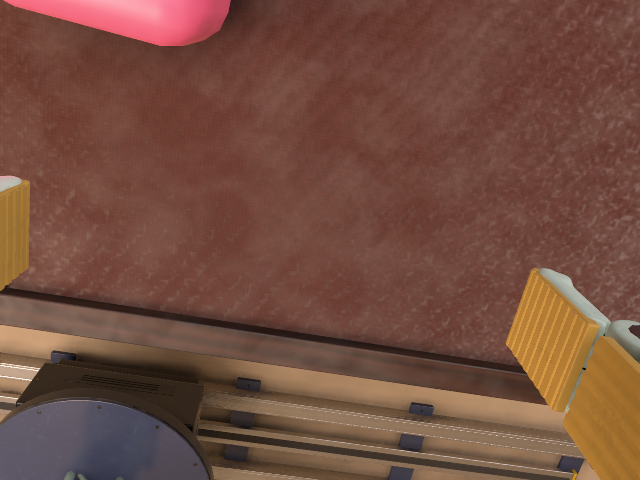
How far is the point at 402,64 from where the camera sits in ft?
1.378

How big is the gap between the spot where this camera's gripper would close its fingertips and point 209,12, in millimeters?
177

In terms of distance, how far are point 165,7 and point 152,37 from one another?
20 millimetres

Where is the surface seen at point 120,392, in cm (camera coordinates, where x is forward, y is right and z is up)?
(115.4, -40.4, -30.9)

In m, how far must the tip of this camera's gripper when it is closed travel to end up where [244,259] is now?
0.274

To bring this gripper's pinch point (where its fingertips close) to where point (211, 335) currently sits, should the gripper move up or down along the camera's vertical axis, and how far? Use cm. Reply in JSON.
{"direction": "down", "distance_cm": 7.2}

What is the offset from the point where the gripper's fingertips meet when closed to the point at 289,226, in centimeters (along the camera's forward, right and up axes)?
(25.9, -1.2, 2.0)

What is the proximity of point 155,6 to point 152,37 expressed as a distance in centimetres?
1.9

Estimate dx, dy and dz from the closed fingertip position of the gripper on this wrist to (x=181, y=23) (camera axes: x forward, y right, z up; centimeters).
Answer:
(9.5, -6.0, 12.3)

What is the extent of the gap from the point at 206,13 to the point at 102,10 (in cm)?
5.3

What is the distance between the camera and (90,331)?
1.577 ft

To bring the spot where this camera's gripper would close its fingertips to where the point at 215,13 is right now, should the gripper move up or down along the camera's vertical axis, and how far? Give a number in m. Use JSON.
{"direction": "up", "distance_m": 0.139}

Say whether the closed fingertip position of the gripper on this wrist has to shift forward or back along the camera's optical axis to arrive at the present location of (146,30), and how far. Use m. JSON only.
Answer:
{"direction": "forward", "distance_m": 0.097}

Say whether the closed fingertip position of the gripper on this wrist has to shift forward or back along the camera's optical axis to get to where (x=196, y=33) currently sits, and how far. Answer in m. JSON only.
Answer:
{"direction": "forward", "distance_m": 0.108}

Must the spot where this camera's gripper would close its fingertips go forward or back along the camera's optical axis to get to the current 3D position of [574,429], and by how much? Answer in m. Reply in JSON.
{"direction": "back", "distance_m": 0.039}

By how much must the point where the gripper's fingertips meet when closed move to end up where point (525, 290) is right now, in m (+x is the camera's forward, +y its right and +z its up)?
(0.003, 0.088, -0.009)

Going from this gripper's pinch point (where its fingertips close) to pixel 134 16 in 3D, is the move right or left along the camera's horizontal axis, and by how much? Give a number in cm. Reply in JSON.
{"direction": "left", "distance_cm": 8.3}

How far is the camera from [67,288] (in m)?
0.478

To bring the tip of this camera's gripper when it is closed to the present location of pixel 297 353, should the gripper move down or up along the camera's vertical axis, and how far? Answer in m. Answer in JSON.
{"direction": "down", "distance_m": 0.089}

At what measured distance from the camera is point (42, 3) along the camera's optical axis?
296 mm
